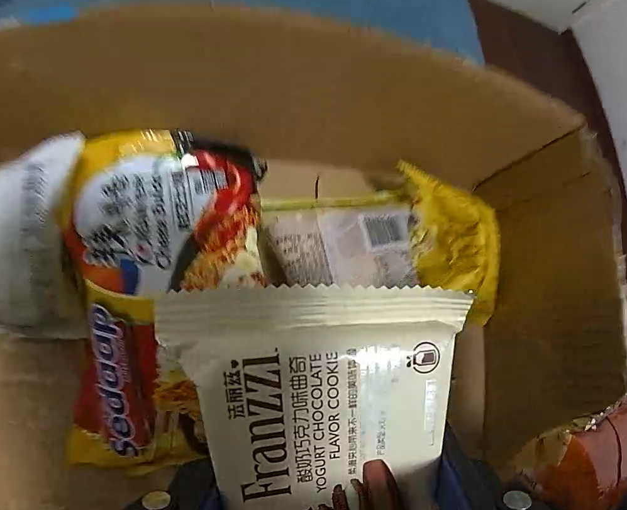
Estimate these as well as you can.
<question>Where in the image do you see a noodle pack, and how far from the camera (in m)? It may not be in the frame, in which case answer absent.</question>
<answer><142, 298>, 0.15m</answer>
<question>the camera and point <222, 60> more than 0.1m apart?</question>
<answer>yes</answer>
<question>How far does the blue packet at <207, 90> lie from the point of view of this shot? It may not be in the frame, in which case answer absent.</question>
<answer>absent</answer>
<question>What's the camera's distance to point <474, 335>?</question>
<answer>Point <474, 335> sits about 0.24m away.</answer>
